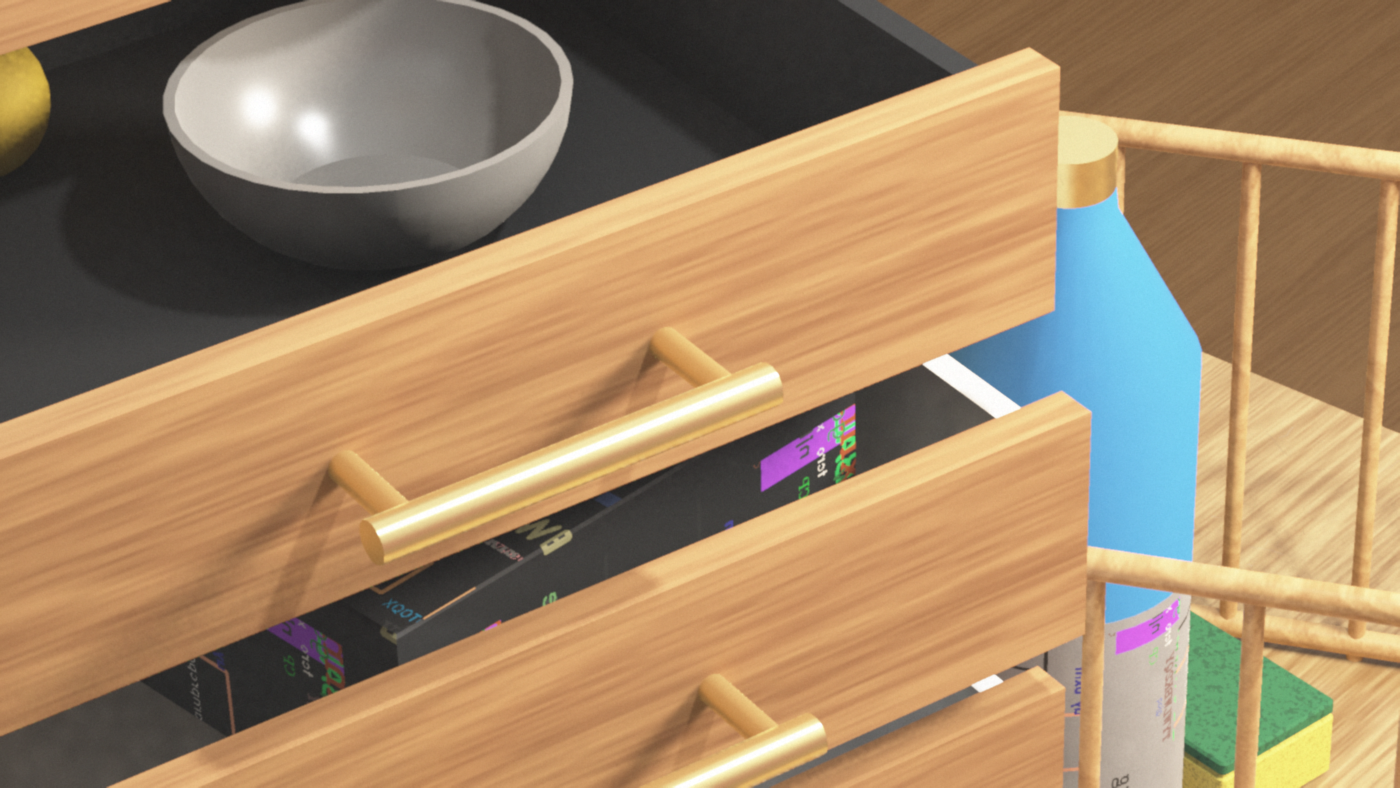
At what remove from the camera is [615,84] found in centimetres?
115.5

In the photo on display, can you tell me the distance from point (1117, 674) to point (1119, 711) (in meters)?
0.016

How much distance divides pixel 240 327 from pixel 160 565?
0.144m

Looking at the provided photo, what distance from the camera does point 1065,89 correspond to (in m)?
3.865

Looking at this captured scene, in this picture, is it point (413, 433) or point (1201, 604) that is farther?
point (1201, 604)

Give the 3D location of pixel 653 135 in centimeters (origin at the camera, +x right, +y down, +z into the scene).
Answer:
(-1.3, -7.1, 113.1)

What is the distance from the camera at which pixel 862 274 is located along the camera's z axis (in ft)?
3.305

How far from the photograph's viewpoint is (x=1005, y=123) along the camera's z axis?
3.320 ft

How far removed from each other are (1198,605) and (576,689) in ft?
2.070

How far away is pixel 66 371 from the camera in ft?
3.411

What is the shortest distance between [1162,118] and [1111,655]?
251.2 centimetres

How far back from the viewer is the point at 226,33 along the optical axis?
1101 millimetres

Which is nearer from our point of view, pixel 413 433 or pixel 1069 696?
pixel 413 433

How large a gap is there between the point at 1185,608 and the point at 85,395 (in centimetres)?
55.3

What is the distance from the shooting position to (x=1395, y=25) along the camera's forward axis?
12.964ft

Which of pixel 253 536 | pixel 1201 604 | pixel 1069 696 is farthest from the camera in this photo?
pixel 1201 604

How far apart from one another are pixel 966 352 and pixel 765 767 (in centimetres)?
34.0

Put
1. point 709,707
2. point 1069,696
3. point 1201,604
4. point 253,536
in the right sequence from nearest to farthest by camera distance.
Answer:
point 253,536 < point 709,707 < point 1069,696 < point 1201,604

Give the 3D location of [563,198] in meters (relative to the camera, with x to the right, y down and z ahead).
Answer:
(-0.036, -0.052, 1.104)

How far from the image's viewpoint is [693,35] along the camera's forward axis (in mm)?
1142

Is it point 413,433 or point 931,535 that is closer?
point 413,433

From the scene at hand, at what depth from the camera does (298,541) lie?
94.2 centimetres

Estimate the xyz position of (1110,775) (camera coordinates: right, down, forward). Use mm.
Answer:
(136, 126, 1371)
